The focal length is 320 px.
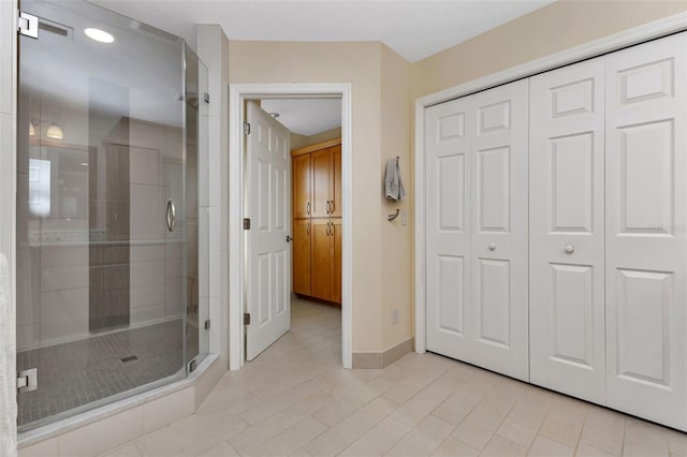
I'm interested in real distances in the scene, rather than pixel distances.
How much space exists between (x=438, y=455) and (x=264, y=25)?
2566 mm

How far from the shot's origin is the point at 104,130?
2.32 meters

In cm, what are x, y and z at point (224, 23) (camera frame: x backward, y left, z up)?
(-203, 76, 132)

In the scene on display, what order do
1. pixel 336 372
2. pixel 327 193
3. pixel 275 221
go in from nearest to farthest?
pixel 336 372
pixel 275 221
pixel 327 193

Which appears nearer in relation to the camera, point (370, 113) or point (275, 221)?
point (370, 113)

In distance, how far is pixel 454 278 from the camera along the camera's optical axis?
2344 millimetres

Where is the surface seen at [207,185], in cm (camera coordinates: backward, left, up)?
(-210, 90, 29)

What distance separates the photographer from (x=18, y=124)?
1461 millimetres

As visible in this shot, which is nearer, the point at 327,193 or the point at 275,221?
the point at 275,221

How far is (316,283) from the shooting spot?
4.02 meters

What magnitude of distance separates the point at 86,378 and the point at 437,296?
226cm

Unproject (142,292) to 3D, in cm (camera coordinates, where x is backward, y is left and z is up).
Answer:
(-260, 166, -53)

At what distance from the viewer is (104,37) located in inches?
70.5

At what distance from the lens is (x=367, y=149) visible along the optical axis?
223 cm

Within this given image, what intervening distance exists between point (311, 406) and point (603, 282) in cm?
172

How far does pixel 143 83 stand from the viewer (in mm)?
2348

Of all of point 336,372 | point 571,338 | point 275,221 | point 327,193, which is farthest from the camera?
point 327,193

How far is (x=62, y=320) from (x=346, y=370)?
187cm

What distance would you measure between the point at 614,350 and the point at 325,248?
2.80 meters

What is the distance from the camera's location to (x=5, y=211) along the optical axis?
1060mm

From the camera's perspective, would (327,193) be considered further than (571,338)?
Yes

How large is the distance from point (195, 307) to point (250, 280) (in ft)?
1.40

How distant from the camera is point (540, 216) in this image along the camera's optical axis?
6.31 feet
